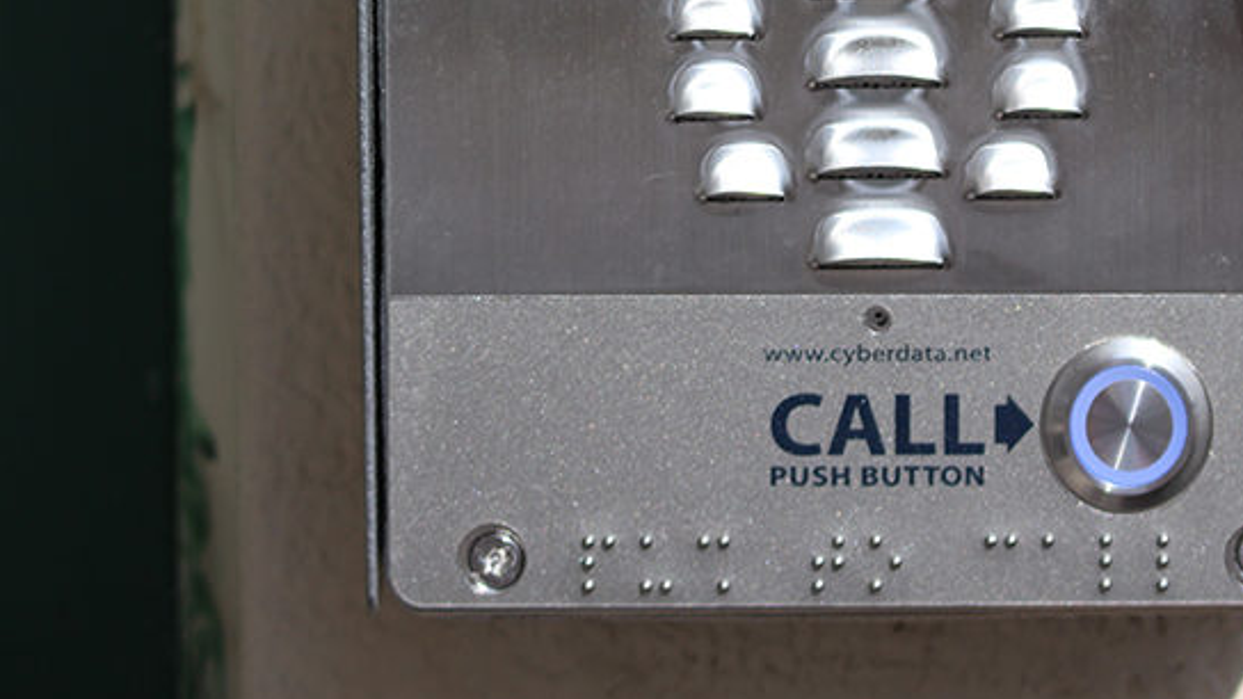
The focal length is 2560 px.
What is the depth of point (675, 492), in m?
0.337
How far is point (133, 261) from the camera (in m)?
0.409
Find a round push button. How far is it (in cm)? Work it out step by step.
Location: (1127, 423)
Edges: (1091, 503), (1161, 343)
Apparent size = √((1161 - 1091)² + (503 - 343)²) = 175 px
Physical size ≈ 2.3 cm
Distance from the camera = focal length · physical size / apparent size = 2560 · 2.3 / 175 = 33.6 cm
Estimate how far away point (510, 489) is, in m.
0.336
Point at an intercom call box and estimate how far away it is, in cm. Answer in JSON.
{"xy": [876, 83], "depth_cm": 33.0}
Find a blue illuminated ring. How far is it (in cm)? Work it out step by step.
Location: (1091, 451)
Edges: (1118, 489), (1136, 364)
Apparent size = √((1136 - 1118)² + (489 - 364)²) = 126 px
Physical size ≈ 1.7 cm
Distance from the camera = focal length · physical size / apparent size = 2560 · 1.7 / 126 = 34.5 cm
